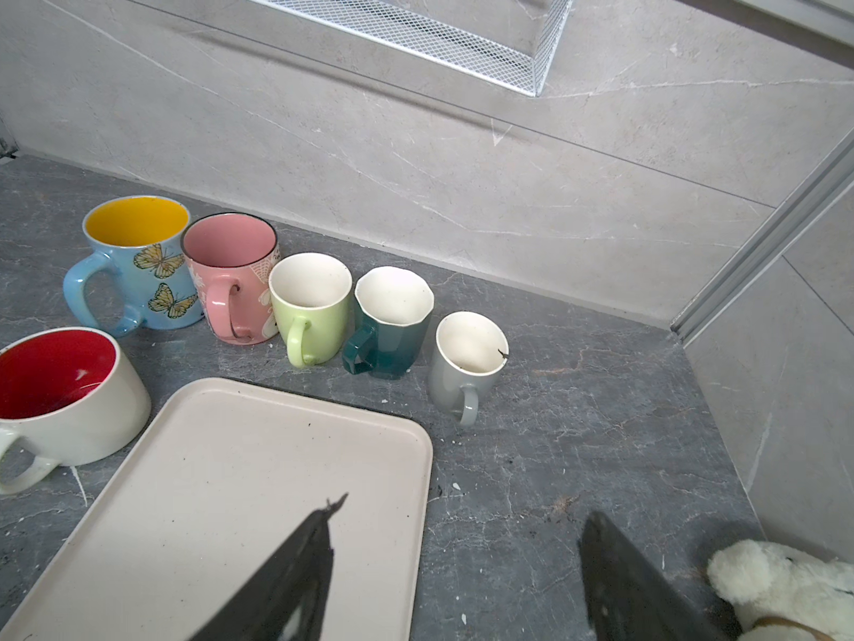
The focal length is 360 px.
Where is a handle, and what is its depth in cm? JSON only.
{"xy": [351, 350], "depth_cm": 35.2}
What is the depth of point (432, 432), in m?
0.421
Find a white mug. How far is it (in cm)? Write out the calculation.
Position in the image: (472, 350)
Edges: (439, 406), (485, 317)
Size in the image = √((485 − 439)² + (406 − 317)²) = 100 px
Actual size ≈ 10.9 cm
Distance from the camera = focal length × actual size / size in the image = 360 × 10.9 / 100 = 39.2 cm
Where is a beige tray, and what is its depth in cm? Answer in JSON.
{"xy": [244, 455], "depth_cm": 35.2}
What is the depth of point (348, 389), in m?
0.429
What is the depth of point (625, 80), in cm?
45.2
